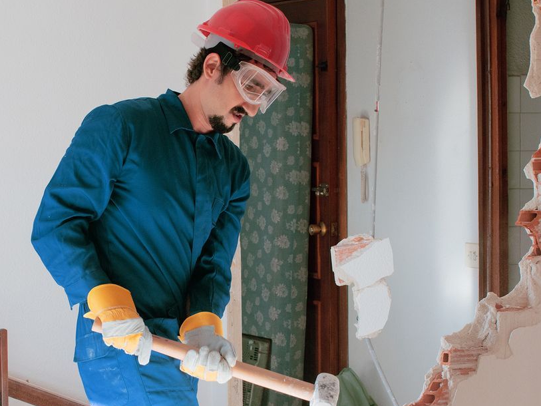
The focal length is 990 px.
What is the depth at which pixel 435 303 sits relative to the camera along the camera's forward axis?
15.5ft

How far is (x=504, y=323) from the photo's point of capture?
2.11m

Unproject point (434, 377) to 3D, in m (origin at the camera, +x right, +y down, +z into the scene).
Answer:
(0.34, 0.37, 2.09)

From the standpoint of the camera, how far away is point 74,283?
2.21m

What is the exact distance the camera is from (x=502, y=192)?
4.51 m

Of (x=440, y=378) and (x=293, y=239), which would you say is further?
(x=293, y=239)

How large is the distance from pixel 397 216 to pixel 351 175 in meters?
0.35

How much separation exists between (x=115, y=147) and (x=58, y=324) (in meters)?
1.71

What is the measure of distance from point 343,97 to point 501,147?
0.96 metres

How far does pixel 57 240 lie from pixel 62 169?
0.17 metres

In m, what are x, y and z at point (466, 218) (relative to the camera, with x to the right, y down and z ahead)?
(0.88, 0.08, 4.60)

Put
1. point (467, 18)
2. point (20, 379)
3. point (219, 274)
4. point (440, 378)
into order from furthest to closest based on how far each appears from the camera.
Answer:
point (467, 18) > point (20, 379) > point (219, 274) > point (440, 378)

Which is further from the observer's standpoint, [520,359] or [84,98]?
[84,98]

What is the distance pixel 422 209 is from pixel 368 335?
91.8 inches

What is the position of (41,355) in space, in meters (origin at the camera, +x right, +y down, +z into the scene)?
(-0.90, 0.60, 3.78)

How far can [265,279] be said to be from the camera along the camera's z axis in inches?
204

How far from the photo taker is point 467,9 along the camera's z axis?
14.9ft

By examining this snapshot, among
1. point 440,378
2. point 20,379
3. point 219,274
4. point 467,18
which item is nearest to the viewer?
point 440,378

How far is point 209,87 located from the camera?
7.90ft

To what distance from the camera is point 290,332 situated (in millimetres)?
5170

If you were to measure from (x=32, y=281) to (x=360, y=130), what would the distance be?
2.01 m

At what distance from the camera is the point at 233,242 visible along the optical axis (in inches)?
104

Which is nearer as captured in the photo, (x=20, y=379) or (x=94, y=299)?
(x=94, y=299)
